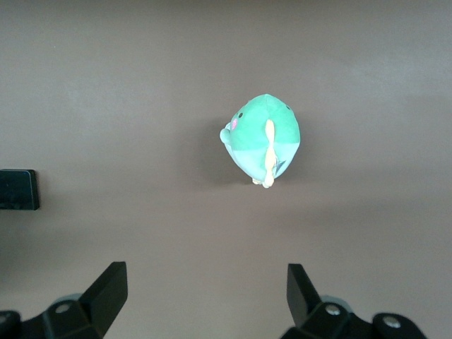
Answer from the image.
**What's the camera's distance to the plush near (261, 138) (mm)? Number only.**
369

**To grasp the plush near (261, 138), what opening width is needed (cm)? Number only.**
11.0

